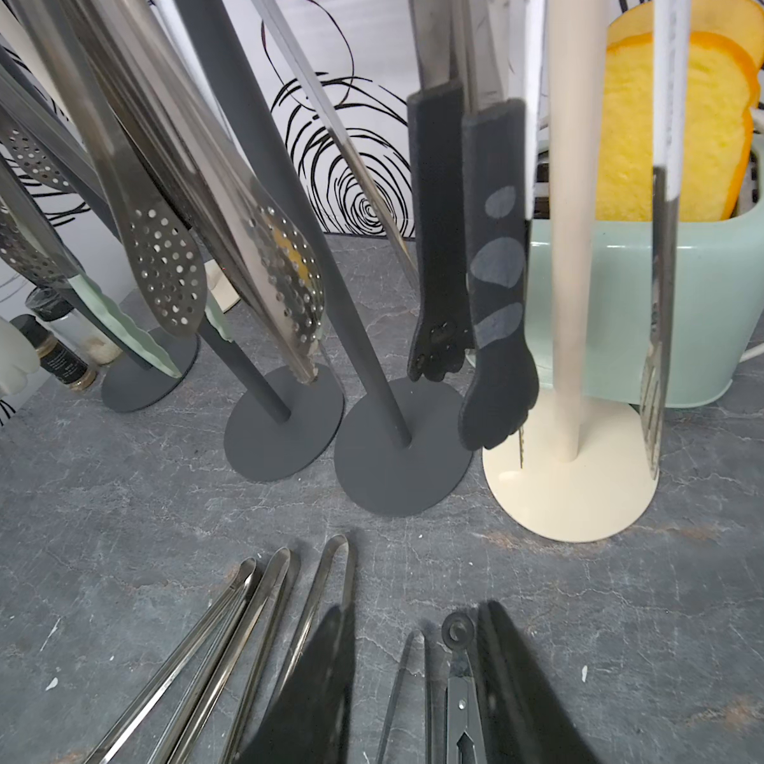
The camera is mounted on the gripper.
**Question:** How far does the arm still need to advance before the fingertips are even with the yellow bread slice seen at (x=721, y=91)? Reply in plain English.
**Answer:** Along the gripper's pointing direction, the yellow bread slice seen at (x=721, y=91) lies ahead of the fingertips by 207 mm.

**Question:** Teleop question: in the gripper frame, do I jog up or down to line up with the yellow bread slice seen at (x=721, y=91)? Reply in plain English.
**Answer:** For pointing at the yellow bread slice seen at (x=721, y=91), the required vertical shift in gripper coordinates is up.

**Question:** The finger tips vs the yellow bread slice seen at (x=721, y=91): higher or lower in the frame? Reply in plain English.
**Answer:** In the frame, the finger tips appear lower than the yellow bread slice seen at (x=721, y=91).

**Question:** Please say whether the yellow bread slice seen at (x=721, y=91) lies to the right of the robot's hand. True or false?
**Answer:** true

